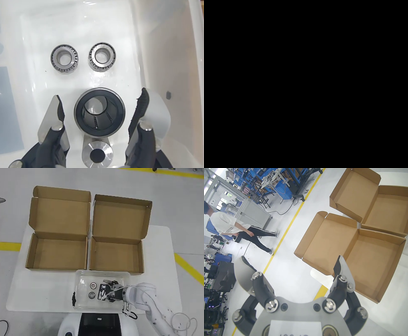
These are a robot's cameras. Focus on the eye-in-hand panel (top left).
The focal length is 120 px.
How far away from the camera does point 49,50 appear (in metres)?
0.179

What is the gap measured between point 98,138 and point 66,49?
124 mm

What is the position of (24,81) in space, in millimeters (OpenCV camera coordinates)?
(-118, -4, 175)

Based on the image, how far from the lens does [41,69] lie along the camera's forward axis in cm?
17.8

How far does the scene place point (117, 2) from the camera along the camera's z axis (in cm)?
18.9

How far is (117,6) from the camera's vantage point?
189 mm

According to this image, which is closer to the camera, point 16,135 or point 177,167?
point 177,167

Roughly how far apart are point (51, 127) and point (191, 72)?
0.124 m

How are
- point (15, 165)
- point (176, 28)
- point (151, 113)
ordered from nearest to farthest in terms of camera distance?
point (15, 165), point (151, 113), point (176, 28)

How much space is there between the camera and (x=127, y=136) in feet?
0.613

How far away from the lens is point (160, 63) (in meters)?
0.149

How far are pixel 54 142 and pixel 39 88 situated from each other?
4.95 inches

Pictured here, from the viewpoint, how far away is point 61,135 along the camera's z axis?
0.079m

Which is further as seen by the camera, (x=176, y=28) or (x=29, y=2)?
(x=29, y=2)

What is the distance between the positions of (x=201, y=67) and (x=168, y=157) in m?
0.123

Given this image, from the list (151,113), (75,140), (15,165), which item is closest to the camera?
(15,165)

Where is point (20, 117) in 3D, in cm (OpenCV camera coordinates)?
(-12.6, 5.1, 17.3)

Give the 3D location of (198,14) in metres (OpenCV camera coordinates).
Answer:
(0.076, -0.055, 0.097)

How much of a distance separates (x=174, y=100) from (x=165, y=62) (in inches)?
1.73

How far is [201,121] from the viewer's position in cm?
9.9

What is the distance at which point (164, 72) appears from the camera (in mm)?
143

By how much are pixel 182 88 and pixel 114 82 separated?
0.091m

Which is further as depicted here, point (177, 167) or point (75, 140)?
point (75, 140)
